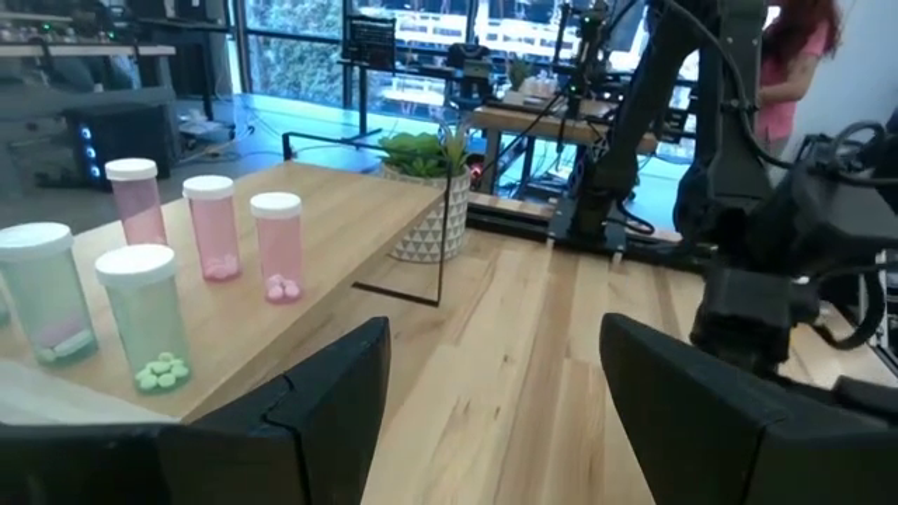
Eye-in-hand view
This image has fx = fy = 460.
How long is the pink white-capped medicine bottle at (275,208), measured along its longest visible side? A rough figure will do. 6 cm
Measure the width of the pink white-capped medicine bottle at (275,208) from the image. A rough figure will do. 2 cm
Farther one, the pink white-capped medicine bottle at (275,208) or the white cap at (32,240)? the pink white-capped medicine bottle
